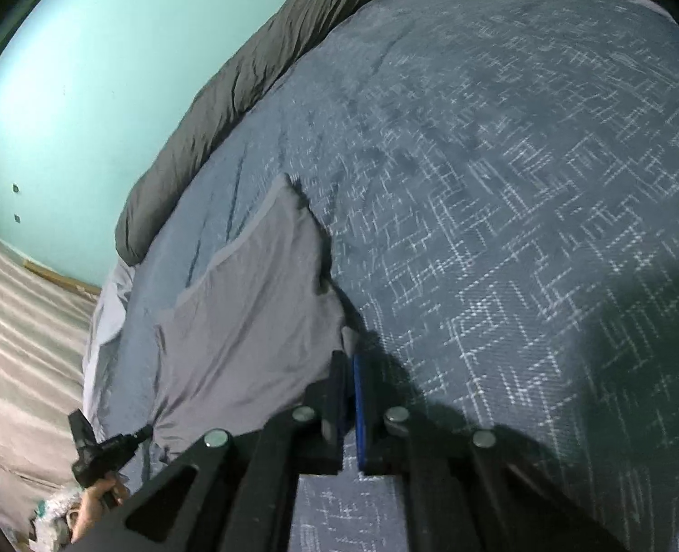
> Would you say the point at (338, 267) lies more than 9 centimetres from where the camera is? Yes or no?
yes
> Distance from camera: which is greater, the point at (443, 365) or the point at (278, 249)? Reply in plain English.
In terms of distance to the camera, between the point at (443, 365) and the point at (278, 249) the larger belongs to the point at (278, 249).
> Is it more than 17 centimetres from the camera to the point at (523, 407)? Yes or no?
no
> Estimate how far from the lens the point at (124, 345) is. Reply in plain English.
The distance between the camera and the point at (124, 345) comes out to 75 centimetres.
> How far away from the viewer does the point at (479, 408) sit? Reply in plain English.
Measured from the camera, the point at (479, 408) is 8 centimetres away.
